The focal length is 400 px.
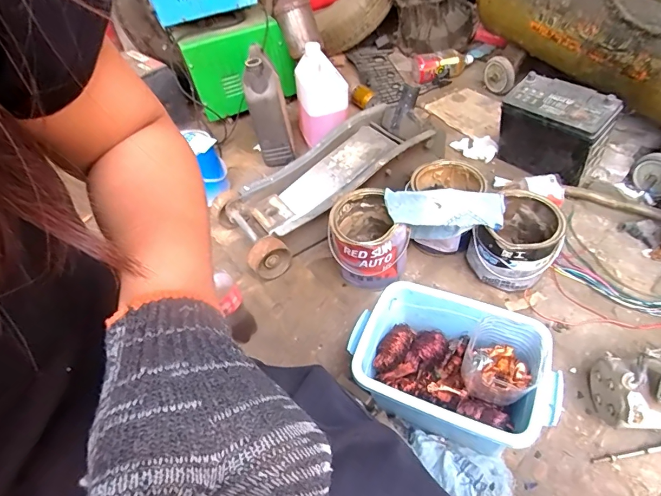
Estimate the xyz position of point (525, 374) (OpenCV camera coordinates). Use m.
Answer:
(0.279, 0.181, 0.562)

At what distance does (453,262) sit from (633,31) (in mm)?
616

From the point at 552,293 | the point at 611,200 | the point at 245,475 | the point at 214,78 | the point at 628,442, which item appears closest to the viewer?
the point at 245,475

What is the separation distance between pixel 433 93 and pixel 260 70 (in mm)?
653

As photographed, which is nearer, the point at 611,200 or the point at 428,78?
the point at 611,200

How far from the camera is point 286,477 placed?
133 millimetres

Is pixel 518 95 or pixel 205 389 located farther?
pixel 518 95

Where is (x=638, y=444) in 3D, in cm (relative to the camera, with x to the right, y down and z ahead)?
(46.7, 29.7, 58.8)

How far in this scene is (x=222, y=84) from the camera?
1366mm

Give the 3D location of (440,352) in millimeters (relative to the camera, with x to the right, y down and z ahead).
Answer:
(183, 172, 661)

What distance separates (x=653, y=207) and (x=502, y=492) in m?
0.681

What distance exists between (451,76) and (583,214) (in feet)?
2.507

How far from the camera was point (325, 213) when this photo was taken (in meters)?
0.917

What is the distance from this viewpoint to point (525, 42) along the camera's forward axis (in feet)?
3.859

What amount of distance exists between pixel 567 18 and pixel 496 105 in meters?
0.302

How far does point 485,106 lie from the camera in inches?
49.80

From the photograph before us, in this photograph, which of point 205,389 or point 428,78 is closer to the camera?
point 205,389

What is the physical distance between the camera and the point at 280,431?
0.468ft

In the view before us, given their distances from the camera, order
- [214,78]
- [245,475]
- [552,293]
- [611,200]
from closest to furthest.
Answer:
[245,475], [552,293], [611,200], [214,78]

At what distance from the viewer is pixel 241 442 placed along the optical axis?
13.7 centimetres

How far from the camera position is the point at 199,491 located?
0.429ft

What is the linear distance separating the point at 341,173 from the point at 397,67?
0.761 metres

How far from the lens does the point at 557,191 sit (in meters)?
0.854
